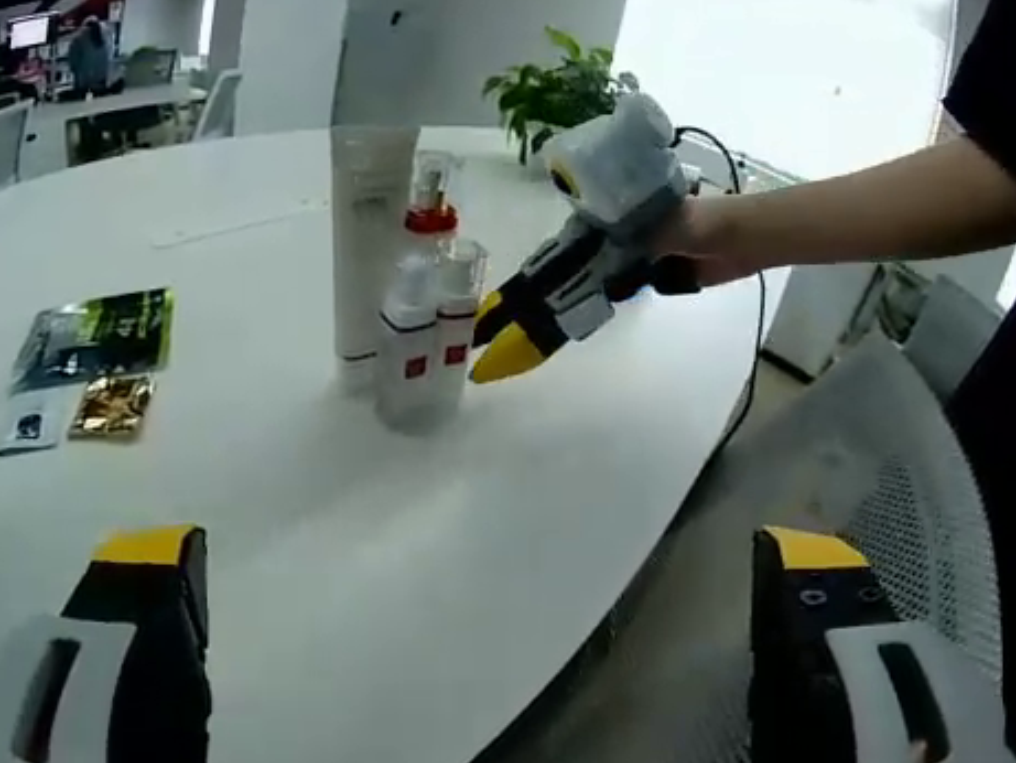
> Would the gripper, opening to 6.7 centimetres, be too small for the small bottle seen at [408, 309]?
no
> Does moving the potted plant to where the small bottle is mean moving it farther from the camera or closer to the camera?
closer
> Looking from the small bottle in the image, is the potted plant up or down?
up
